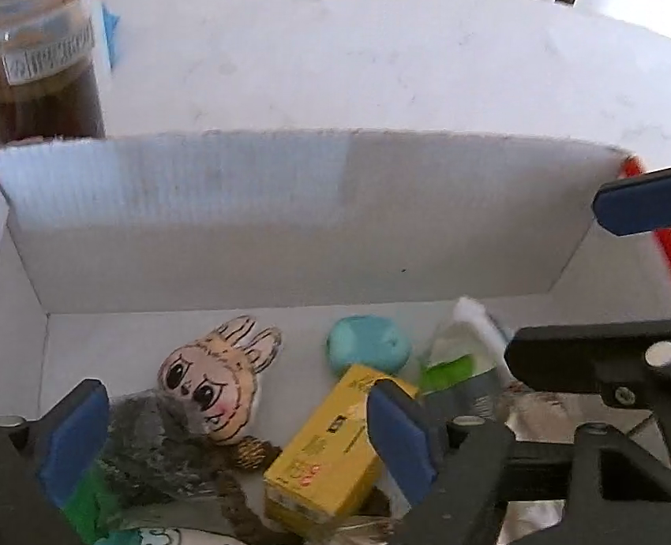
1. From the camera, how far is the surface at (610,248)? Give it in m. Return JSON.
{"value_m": 0.26}
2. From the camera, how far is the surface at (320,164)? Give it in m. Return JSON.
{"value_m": 0.23}
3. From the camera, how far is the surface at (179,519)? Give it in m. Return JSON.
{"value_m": 0.20}
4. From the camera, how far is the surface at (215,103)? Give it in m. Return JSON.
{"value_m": 0.39}
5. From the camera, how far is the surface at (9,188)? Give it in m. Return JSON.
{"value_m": 0.21}
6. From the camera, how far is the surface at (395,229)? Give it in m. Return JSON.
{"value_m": 0.26}
